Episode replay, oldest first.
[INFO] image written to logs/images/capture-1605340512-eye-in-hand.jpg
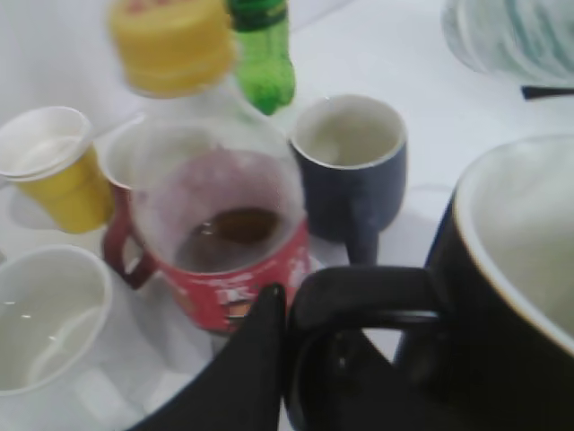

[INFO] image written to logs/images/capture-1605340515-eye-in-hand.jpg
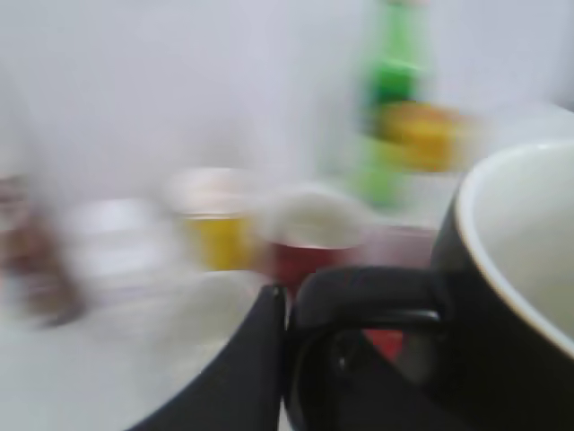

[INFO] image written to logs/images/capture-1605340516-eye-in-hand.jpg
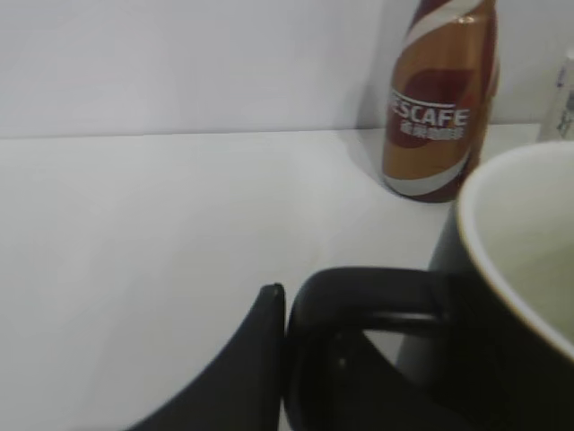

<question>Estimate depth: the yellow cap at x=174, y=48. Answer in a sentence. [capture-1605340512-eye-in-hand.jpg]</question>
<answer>The yellow cap at x=174, y=48 appears at a camera distance of 9.3 centimetres.</answer>
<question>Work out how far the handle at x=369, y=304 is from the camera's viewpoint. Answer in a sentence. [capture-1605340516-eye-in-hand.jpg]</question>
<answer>From where the picture was taken, the handle at x=369, y=304 is about 8.0 centimetres away.</answer>
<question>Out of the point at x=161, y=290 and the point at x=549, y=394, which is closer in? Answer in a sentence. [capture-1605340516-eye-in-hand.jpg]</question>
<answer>Between the point at x=161, y=290 and the point at x=549, y=394, the one that comes first in depth is the point at x=549, y=394.</answer>
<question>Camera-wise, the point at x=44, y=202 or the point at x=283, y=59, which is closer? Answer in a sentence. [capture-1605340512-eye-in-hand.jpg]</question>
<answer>Comparing the point at x=44, y=202 with the point at x=283, y=59, the nearer to the camera is the point at x=44, y=202.</answer>
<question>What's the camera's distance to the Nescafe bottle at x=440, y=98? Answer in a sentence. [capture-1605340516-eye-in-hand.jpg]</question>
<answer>The Nescafe bottle at x=440, y=98 has a depth from the camera of 22.7 centimetres.</answer>
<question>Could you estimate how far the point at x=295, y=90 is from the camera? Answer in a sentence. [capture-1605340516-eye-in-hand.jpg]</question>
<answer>The distance between the lens and the point at x=295, y=90 is 32.6 centimetres.</answer>
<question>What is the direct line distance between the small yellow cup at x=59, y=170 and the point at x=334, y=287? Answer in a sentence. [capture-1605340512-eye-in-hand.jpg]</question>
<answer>A straight line from the small yellow cup at x=59, y=170 to the point at x=334, y=287 would be 28.1 centimetres long.</answer>
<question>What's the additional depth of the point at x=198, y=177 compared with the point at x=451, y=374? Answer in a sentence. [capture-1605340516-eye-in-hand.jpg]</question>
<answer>The distance from the camera to the point at x=198, y=177 exceeds that to the point at x=451, y=374 by 21.1 centimetres.</answer>
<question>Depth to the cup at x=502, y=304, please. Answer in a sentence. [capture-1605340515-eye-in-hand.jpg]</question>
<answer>Looking through the camera, the cup at x=502, y=304 is about 7.1 centimetres away.</answer>
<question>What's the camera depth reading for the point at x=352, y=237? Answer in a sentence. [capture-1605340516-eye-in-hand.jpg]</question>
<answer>Seen from the camera, the point at x=352, y=237 lies at a depth of 24.1 centimetres.</answer>
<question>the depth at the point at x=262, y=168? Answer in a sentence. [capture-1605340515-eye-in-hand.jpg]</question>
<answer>The point at x=262, y=168 appears at a camera distance of 54.1 centimetres.</answer>
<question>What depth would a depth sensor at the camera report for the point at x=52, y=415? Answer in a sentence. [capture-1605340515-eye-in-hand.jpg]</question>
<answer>The camera sees the point at x=52, y=415 at a depth of 31.5 centimetres.</answer>
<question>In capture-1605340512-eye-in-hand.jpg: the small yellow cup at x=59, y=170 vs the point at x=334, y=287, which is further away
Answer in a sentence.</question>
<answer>Looking at the small yellow cup at x=59, y=170 and the point at x=334, y=287, the one further back is the small yellow cup at x=59, y=170.</answer>
